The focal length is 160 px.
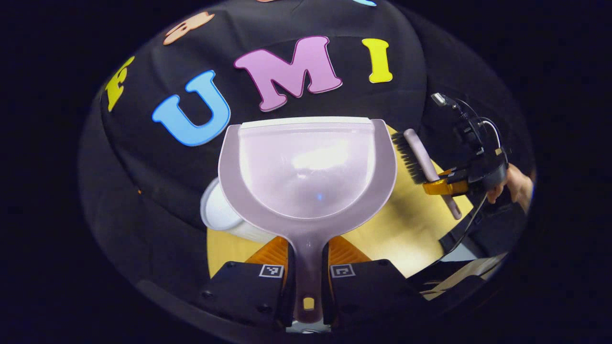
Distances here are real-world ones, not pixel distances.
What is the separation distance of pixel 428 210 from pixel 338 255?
363mm

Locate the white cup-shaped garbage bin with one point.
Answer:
(218, 212)

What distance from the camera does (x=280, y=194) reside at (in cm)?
15.5

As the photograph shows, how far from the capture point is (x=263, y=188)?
6.09 inches

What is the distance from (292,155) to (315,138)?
31 millimetres

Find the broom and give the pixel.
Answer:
(421, 160)

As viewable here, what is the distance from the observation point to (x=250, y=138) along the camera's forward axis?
0.152 m

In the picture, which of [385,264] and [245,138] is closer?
[385,264]

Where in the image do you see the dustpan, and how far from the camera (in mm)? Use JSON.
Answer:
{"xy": [308, 172], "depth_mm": 160}

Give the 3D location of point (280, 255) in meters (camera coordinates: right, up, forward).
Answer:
(-0.018, -0.065, 0.093)

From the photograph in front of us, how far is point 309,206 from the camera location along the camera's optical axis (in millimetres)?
150

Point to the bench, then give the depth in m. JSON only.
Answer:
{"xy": [406, 224], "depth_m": 0.298}

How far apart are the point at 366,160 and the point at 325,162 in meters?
0.044

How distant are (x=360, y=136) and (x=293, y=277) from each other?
156mm

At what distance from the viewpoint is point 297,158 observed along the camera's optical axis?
158 mm

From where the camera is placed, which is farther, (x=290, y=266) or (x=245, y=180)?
(x=245, y=180)

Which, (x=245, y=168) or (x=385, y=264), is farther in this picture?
(x=245, y=168)

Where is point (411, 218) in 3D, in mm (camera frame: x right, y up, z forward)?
(266, -124, 302)

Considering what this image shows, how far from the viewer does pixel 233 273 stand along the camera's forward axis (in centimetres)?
6.1

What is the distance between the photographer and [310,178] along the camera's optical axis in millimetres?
159

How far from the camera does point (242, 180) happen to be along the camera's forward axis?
14.8cm
